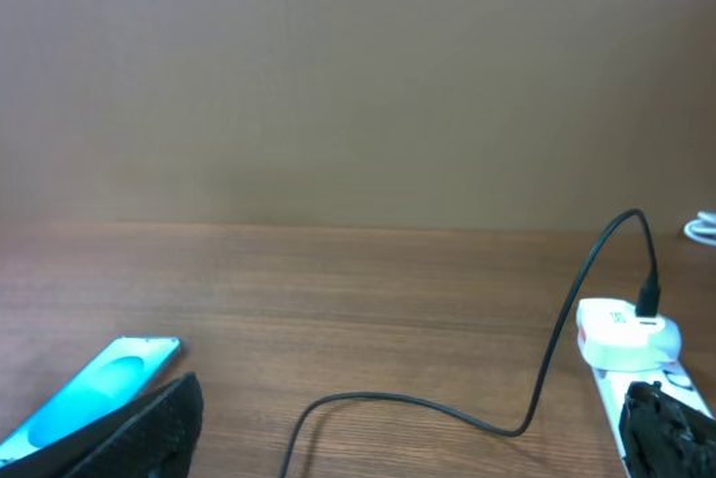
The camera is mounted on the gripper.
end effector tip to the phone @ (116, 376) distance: 14.6 inches
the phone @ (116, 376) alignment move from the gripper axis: left by 9.8 inches; down by 7.1 inches
